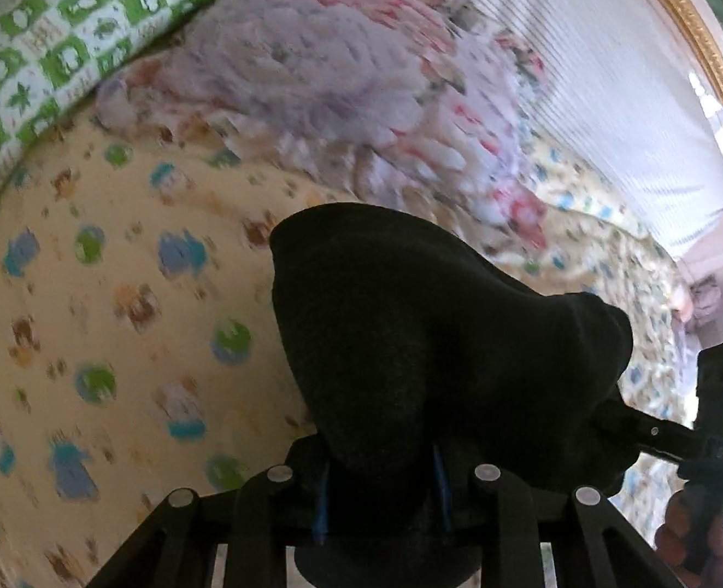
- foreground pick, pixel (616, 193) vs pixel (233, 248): pixel (233, 248)
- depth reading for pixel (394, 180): 11 inches
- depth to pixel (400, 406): 4 inches
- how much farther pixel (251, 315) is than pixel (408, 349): 4 inches
